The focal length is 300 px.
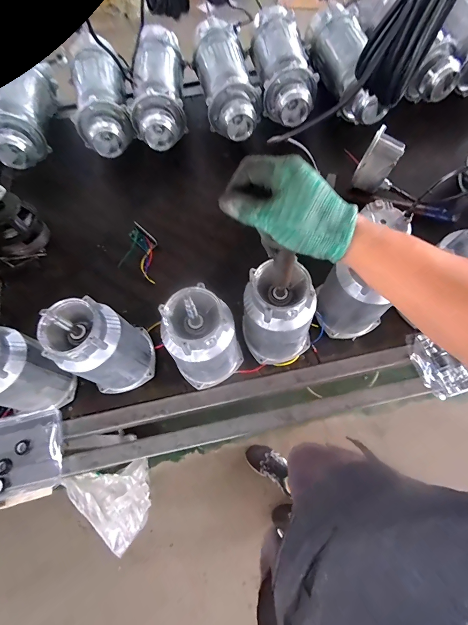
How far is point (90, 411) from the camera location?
0.608 meters

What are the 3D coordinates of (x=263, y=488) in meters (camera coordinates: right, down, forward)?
(0.122, 0.735, 1.265)

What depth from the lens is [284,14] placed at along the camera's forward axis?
0.877 meters

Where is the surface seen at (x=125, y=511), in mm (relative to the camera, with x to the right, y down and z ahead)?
(-392, 715, 1089)

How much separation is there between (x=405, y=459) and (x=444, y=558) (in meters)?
1.160

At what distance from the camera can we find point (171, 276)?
738mm

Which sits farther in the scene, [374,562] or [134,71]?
[134,71]

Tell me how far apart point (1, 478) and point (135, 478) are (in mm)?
688

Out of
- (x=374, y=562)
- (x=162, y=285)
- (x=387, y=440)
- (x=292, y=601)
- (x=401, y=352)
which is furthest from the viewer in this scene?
(x=387, y=440)

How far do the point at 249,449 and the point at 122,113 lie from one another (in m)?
1.246

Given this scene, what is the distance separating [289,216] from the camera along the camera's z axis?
0.286 meters

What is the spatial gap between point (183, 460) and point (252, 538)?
41.3cm

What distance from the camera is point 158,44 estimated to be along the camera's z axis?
0.835m

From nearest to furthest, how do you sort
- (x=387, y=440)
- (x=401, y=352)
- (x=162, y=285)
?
(x=401, y=352) < (x=162, y=285) < (x=387, y=440)

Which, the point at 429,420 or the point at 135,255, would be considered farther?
the point at 429,420

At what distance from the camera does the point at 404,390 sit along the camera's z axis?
59.4 centimetres

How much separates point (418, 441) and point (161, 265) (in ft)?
3.862

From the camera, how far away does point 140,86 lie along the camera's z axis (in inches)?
32.20

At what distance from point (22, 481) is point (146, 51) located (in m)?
1.078

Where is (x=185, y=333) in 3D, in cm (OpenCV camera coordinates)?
(-7.7, 3.2, 47.3)

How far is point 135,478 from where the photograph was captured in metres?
1.174

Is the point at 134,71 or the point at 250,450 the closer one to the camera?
the point at 134,71

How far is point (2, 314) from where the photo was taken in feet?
2.327
